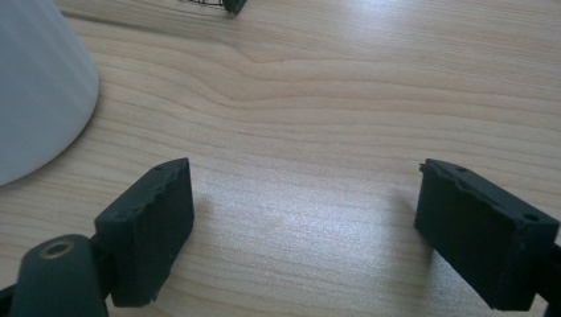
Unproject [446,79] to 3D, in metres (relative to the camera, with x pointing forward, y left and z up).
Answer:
(0.135, -0.079, 0.038)

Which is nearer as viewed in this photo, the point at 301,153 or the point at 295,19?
the point at 301,153

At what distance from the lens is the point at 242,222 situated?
0.102m

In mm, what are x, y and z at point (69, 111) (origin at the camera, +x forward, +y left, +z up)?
(108, 79, 18)

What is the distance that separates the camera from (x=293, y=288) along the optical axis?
9.2 cm

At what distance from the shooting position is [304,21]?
15.5 cm

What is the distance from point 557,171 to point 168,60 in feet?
0.574

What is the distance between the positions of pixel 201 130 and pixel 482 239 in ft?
0.334

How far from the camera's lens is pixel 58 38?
101 millimetres

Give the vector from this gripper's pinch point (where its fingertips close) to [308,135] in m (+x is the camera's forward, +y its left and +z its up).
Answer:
(0.008, -0.003, 0.018)

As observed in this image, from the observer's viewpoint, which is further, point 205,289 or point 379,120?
point 379,120

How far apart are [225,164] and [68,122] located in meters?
0.061

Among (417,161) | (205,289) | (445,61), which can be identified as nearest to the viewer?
(205,289)

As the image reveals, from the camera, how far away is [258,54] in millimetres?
143

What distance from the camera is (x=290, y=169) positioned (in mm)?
112

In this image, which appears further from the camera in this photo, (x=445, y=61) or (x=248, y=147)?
(x=445, y=61)

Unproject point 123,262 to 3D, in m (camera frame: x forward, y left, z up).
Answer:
(0.061, 0.033, -0.022)

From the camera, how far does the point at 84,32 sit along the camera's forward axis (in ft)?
0.496

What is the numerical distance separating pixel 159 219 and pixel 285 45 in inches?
4.35

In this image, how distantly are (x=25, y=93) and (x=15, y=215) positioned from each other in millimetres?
46

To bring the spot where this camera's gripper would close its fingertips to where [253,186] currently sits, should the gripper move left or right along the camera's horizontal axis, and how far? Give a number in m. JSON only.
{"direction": "left", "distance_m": 0.019}

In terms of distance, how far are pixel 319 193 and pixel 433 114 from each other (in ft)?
0.210

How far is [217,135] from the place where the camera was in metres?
0.120

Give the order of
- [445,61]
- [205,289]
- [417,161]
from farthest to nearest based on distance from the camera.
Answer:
[445,61] → [417,161] → [205,289]

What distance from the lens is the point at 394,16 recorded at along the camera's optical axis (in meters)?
0.157

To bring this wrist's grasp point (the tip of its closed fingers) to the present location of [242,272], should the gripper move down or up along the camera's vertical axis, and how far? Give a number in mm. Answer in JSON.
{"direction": "down", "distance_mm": 29}

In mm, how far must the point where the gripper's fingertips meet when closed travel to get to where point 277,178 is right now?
10
